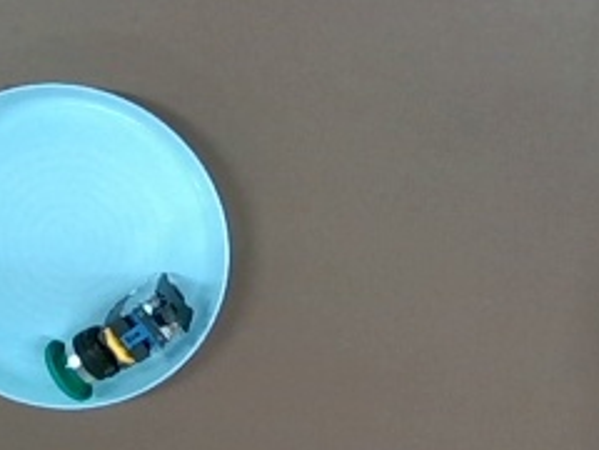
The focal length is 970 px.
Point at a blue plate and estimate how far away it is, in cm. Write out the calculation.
Position in the image: (53, 196)
Opposite edges: (61, 86), (61, 408)
Size in the image = 408 - 86 = 322 px
Actual size: about 18.3 cm
Depth = focal length * actual size / size in the image = 970 * 18.3 / 322 = 55.1 cm
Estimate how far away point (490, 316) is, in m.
0.559
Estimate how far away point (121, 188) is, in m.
0.543
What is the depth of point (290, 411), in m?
0.570
